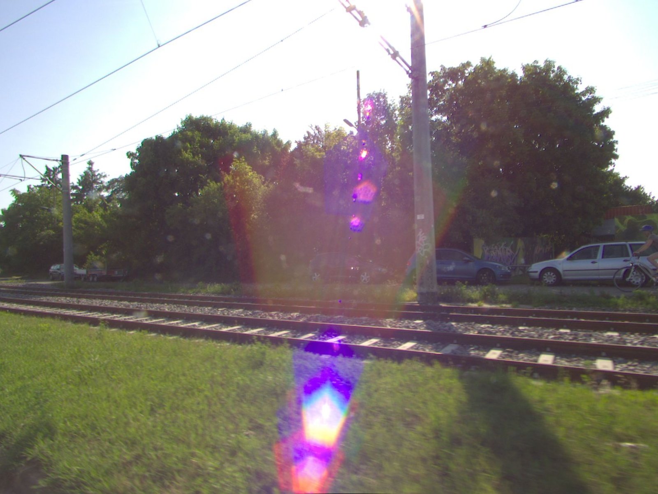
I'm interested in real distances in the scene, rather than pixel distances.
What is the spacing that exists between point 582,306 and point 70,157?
26238 millimetres

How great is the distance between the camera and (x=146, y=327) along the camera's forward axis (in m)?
8.04

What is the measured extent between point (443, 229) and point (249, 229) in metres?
11.4

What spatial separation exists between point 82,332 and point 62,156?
69.9 ft

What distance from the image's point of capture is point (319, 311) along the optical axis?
31.9 ft

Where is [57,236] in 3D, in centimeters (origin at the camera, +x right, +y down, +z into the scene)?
(-3091, -109, 4713)

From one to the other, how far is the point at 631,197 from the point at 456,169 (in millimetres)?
50610

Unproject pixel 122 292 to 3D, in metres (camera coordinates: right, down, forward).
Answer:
(-8.95, 1.91, 17.80)

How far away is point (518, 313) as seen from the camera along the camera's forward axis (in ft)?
28.2

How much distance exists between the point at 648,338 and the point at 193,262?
83.3ft

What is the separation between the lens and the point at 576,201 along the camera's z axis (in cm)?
2829

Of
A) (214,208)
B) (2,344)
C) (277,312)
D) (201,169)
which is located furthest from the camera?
(201,169)

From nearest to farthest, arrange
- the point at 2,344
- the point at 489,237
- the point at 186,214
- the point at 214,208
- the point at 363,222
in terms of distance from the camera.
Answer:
the point at 2,344, the point at 363,222, the point at 489,237, the point at 214,208, the point at 186,214

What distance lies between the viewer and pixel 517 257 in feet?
89.0

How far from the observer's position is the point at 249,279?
23.8 meters

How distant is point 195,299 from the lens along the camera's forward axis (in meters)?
14.7

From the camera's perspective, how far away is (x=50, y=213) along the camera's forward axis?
49001 mm

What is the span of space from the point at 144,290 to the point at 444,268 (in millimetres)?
13231

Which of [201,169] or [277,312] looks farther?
[201,169]

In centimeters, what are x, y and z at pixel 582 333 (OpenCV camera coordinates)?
(424, 139, 658)

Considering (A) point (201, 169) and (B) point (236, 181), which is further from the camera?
(A) point (201, 169)

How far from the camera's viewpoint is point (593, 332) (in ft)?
21.8

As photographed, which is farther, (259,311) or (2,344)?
(259,311)
